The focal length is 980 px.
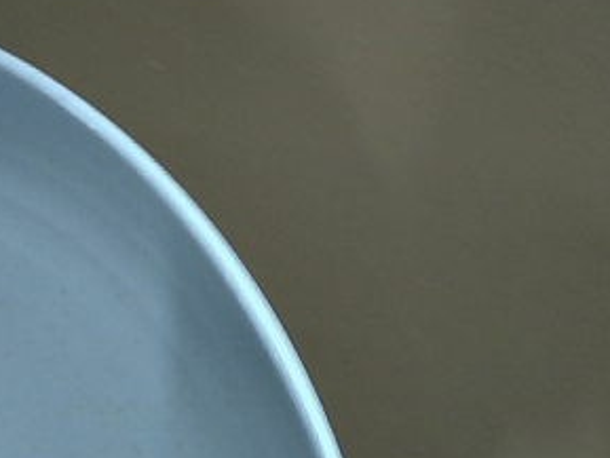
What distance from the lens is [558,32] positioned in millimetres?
198

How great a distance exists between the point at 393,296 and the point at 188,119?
6.2cm

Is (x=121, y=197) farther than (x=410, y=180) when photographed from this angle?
No

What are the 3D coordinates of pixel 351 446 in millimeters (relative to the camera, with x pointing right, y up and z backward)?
(10, -47, -213)

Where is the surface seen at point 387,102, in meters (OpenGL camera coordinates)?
(0.018, 0.027, -0.209)

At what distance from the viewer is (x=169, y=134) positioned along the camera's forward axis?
0.224 metres

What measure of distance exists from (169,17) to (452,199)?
0.077m

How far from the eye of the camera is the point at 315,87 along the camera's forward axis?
213 mm

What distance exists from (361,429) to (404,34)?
0.280 ft

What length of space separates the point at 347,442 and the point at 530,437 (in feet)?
0.127

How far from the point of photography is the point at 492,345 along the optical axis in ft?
0.669

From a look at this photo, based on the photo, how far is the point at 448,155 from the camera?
205 millimetres

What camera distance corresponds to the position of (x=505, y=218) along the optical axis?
7.96 inches

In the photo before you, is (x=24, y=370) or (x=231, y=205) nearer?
(x=24, y=370)

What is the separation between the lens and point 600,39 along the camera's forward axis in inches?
7.72

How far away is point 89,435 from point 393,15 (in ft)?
0.352

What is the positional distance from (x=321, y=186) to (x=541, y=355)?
5.8 cm

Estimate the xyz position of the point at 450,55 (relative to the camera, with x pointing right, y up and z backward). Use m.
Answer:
(0.031, 0.037, -0.205)

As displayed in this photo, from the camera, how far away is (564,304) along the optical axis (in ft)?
0.655

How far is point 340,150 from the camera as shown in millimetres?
212

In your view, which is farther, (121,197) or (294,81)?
(294,81)
